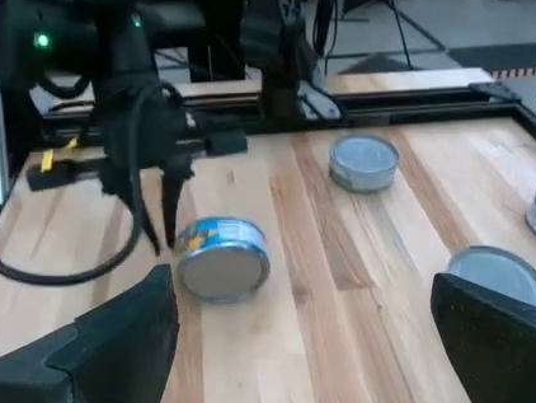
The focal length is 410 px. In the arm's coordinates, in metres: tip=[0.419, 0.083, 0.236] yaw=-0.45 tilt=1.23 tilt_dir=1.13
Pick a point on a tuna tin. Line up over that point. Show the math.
Tuna tin: pixel (363, 158)
Where the gripper would land: below the picture
Offset right in the picture ≈ 0.099 m
Offset up in the picture ≈ 0.369 m
Picture right, in the arm's axes = (cos(yaw), sin(yaw)) = (cos(-0.45), sin(-0.45)) = (0.900, -0.435)
Picture up, in the arm's axes = (-sin(yaw), cos(yaw)) = (0.435, 0.900)
Move = offset right * picture right + offset up * picture up = 0.099 * (0.900, -0.435) + 0.369 * (0.435, 0.900) = (0.250, 0.289) m
New position = tip + move = (0.419, 0.083) + (0.250, 0.289) = (0.669, 0.372) m
Length of the move = sqrt(0.250^2 + 0.289^2) = 0.382 m
Already lined up (within 0.02 m)? 0.382 >= 0.02, so no
